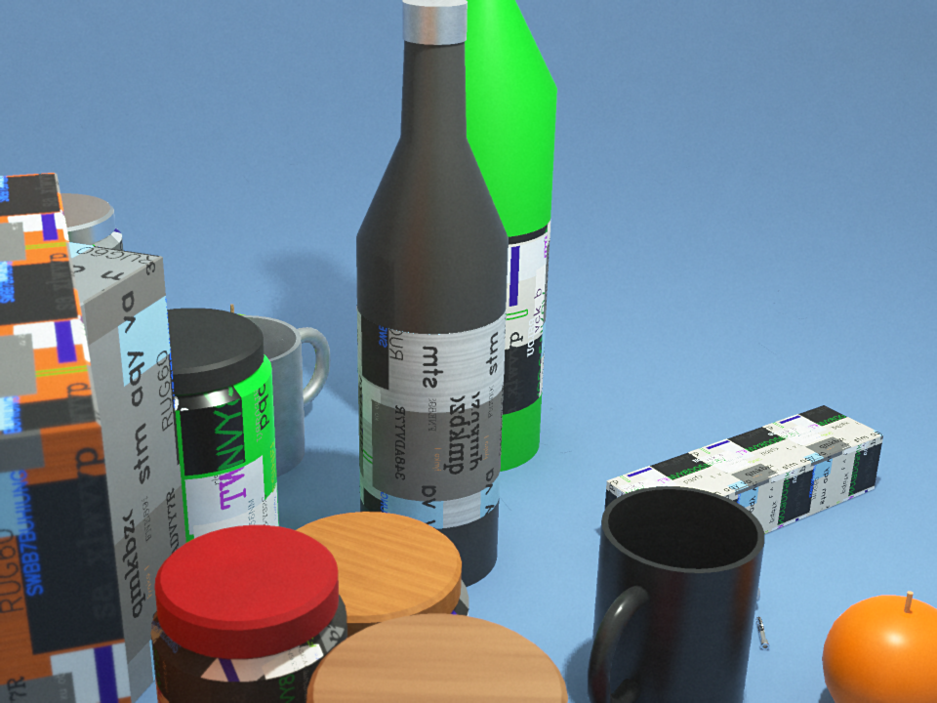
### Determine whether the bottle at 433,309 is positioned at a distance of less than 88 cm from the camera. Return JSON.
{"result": true}

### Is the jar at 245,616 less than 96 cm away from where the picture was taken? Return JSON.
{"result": true}

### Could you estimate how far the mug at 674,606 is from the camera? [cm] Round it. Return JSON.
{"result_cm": 55}

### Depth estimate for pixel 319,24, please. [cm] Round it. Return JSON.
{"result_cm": 221}

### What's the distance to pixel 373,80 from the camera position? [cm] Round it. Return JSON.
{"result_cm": 181}

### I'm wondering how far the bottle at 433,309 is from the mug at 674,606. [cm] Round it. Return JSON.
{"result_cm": 18}

